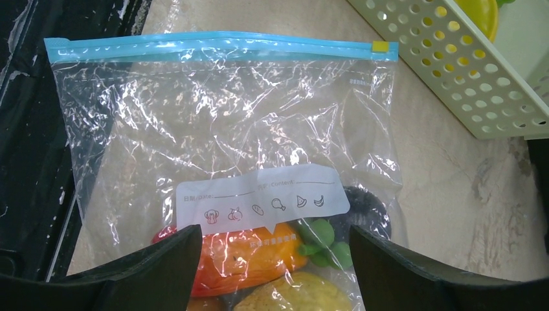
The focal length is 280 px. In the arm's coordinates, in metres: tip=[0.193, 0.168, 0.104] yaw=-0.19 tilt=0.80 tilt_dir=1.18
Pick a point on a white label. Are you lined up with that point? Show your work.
White label: pixel (269, 197)
Going straight down, the gripper lands at: (262, 215)
Error right in the picture ~ 0.005 m
Error up in the picture ~ 0.012 m
Picture right, in the arm's axes = (cos(yaw), sin(yaw)) = (cos(-0.19), sin(-0.19)) = (0.982, -0.189)
Picture up, in the arm's axes = (-sin(yaw), cos(yaw)) = (0.189, 0.982)
Move = error right * picture right + error up * picture up = 0.005 * (0.982, -0.189) + 0.012 * (0.189, 0.982) = (0.007, 0.011) m
Target = tip + move = (0.193, 0.168) + (0.007, 0.011) = (0.200, 0.179) m
Distance to move = sqrt(0.007**2 + 0.011**2) = 0.013 m
Lined up (within 0.02 m)? 0.013 < 0.02, so yes
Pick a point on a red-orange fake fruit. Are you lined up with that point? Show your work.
Red-orange fake fruit: pixel (248, 256)
Going straight down, the gripper lands at: (262, 215)
Error right in the picture ~ -0.009 m
Error up in the picture ~ -0.026 m
Picture right, in the arm's axes = (cos(yaw), sin(yaw)) = (cos(-0.19), sin(-0.19)) = (0.982, -0.189)
Picture up, in the arm's axes = (-sin(yaw), cos(yaw)) = (0.189, 0.982)
Move = error right * picture right + error up * picture up = -0.009 * (0.982, -0.189) + (-0.026) * (0.189, 0.982) = (-0.014, -0.024) m
Target = tip + move = (0.193, 0.168) + (-0.014, -0.024) = (0.179, 0.144) m
Distance to move = sqrt((-0.014)**2 + (-0.024)**2) = 0.028 m
Lined up (within 0.02 m)? 0.028 >= 0.02, so no
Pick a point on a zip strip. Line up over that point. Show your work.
Zip strip: pixel (67, 51)
Going straight down, the gripper lands at: (262, 215)
Error right in the picture ~ -0.128 m
Error up in the picture ~ 0.111 m
Picture right, in the arm's axes = (cos(yaw), sin(yaw)) = (cos(-0.19), sin(-0.19)) = (0.982, -0.189)
Picture up, in the arm's axes = (-sin(yaw), cos(yaw)) = (0.189, 0.982)
Move = error right * picture right + error up * picture up = -0.128 * (0.982, -0.189) + 0.111 * (0.189, 0.982) = (-0.105, 0.133) m
Target = tip + move = (0.193, 0.168) + (-0.105, 0.133) = (0.088, 0.301) m
Distance to move = sqrt((-0.105)**2 + 0.133**2) = 0.169 m
Already lined up (within 0.02 m)? 0.169 >= 0.02, so no
